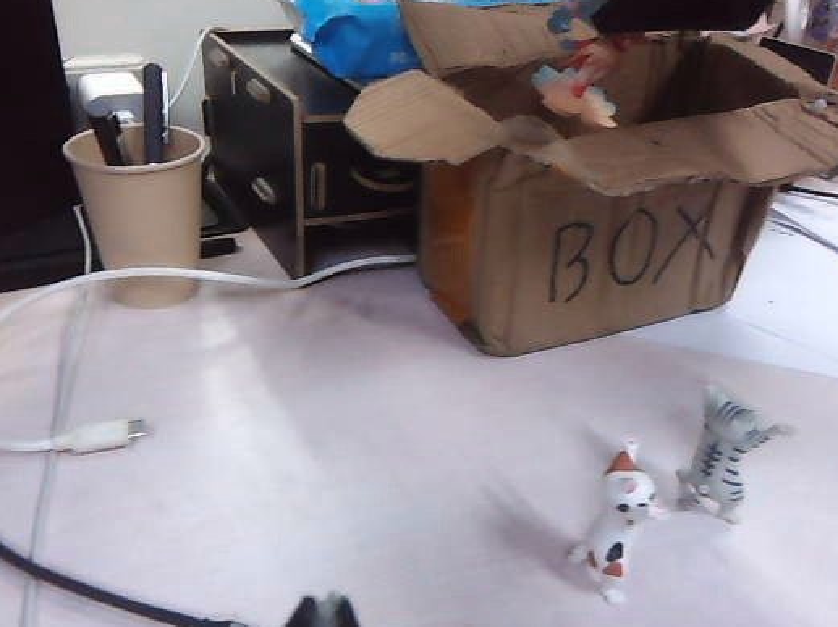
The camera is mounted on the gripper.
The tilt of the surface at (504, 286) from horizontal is 89°.
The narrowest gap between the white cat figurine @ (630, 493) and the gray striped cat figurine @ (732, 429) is 5.1 cm.
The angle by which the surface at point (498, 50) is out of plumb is 57°.
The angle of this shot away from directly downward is 59°.
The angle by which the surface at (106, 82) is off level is 7°.
